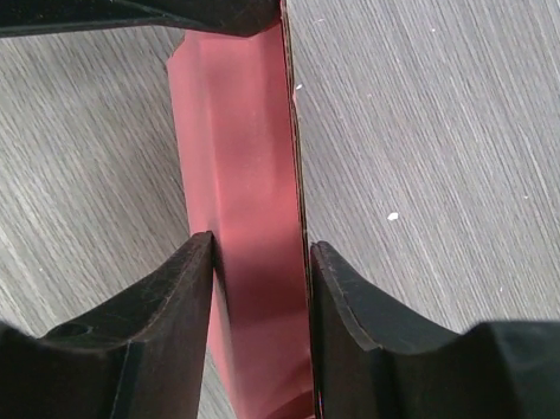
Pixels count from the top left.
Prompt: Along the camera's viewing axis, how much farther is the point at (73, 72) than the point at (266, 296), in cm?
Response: 5.1 cm.

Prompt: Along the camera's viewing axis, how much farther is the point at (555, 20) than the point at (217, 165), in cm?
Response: 12.4 cm.

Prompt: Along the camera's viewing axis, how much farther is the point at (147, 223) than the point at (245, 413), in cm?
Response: 6.4 cm.

